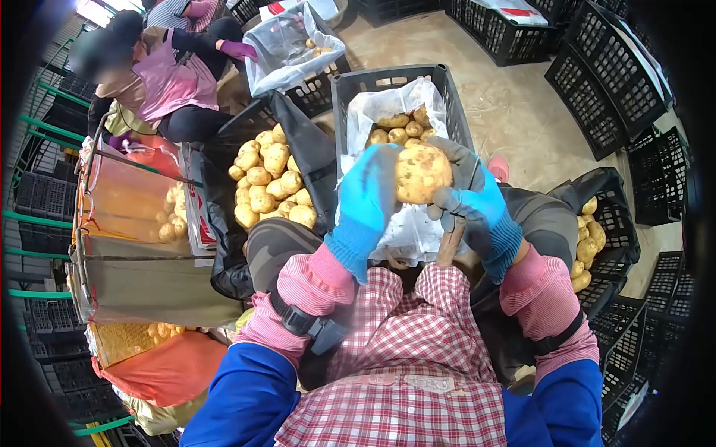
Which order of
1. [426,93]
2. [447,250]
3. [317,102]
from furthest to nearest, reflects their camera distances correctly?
[317,102] > [426,93] > [447,250]

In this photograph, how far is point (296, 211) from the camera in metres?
0.63

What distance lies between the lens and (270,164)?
2.139 feet

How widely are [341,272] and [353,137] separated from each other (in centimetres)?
40.8

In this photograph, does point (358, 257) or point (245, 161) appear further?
point (245, 161)

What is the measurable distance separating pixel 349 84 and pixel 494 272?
586 millimetres

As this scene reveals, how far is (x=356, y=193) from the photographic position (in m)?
0.24

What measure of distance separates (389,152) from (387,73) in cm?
48.2

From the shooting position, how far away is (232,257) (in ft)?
1.87

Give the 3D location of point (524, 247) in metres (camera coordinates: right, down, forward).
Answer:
(0.212, 0.033, 0.220)

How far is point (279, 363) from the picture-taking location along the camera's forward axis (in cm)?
25.0

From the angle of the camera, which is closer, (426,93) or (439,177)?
(439,177)

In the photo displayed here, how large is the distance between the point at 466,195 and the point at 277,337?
0.956ft

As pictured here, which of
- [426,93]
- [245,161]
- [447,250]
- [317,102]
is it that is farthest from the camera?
[317,102]

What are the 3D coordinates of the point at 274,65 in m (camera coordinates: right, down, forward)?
(-0.372, -0.752, 0.892)

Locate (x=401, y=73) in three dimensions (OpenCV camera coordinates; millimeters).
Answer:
(143, -417, 545)

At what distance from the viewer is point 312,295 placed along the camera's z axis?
27.0 cm

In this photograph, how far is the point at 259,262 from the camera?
0.34 metres

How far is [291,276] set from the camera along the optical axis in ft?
0.90

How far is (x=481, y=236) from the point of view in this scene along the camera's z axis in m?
0.23

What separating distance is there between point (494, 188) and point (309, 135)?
0.49 meters

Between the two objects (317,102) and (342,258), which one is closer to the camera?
(342,258)

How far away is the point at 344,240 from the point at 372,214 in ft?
0.15
